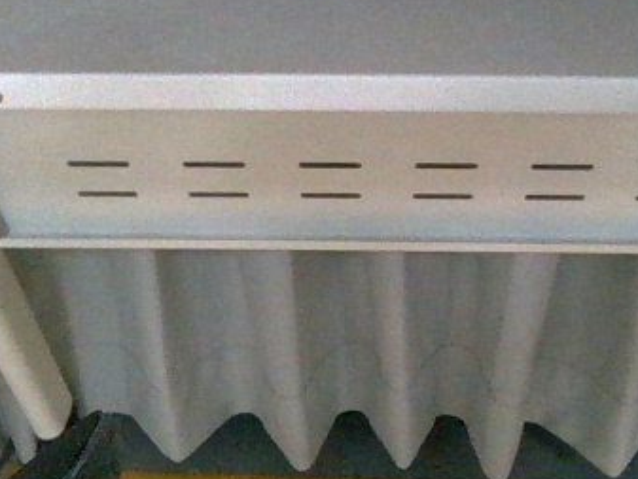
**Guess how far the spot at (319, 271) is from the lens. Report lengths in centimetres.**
Roughly 69.6cm from the viewpoint.

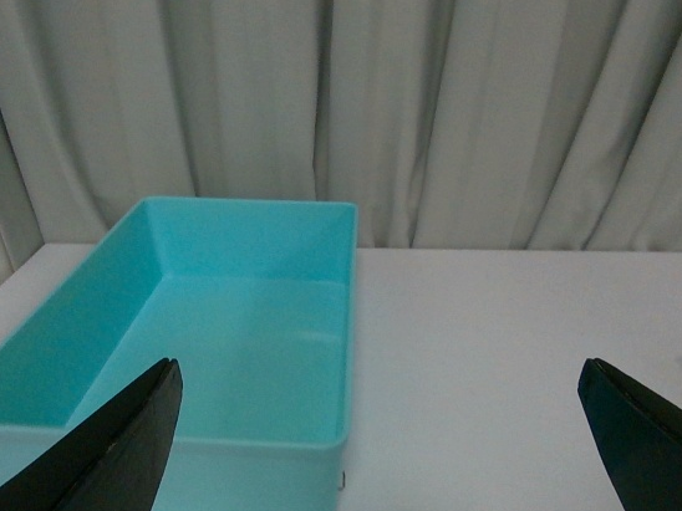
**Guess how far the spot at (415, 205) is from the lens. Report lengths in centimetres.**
Roughly 64.2cm from the viewpoint.

